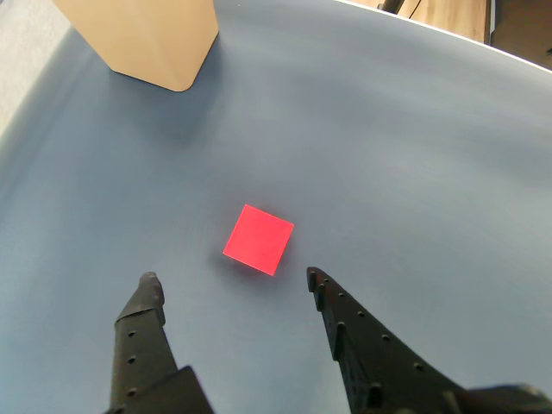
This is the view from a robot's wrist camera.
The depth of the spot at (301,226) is 0.198 m.
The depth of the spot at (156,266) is 0.190 m.
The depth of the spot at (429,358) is 0.179 m.
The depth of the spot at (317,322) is 0.183 m.
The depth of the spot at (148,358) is 0.069 m.
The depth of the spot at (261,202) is 0.201 m.
